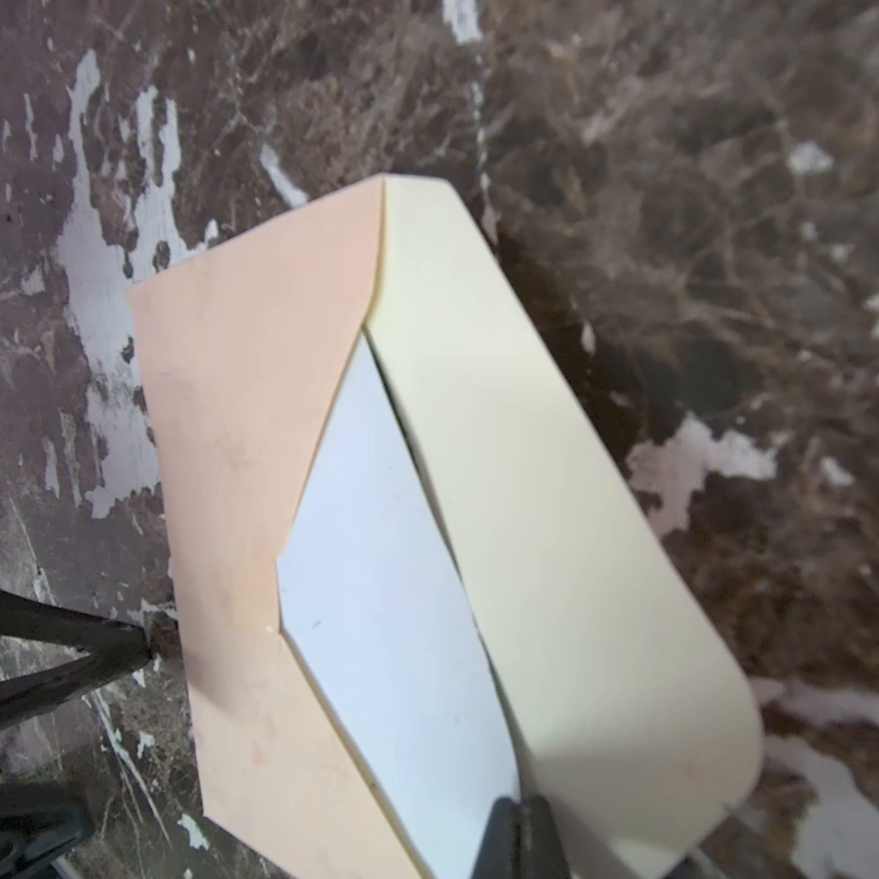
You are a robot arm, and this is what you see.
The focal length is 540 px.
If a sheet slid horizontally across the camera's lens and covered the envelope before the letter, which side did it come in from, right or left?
left
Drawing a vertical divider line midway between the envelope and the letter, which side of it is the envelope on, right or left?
left
